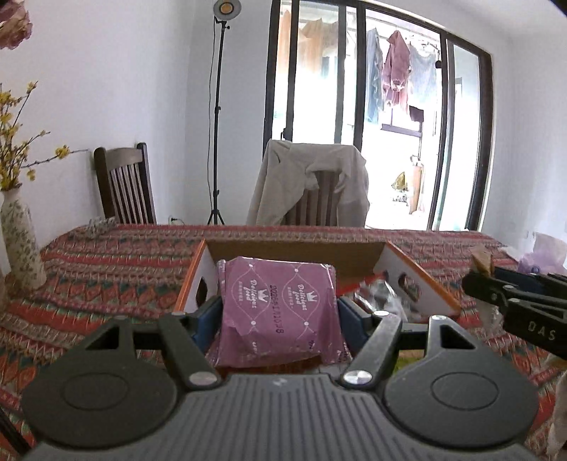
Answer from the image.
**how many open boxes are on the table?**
There is one open box on the table.

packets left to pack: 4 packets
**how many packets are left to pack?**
There are 4 packets left to pack.

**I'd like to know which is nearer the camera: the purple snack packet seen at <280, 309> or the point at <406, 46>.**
the purple snack packet seen at <280, 309>

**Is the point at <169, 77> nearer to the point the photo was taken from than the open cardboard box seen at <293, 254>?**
no

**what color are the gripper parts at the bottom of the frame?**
The gripper parts are black.

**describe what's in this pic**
A black gripper holds a shiny pinkish-purple packet in front of an open box on a patterned tablecloth, with chairs, a stand and a window with hanging laundry behind.

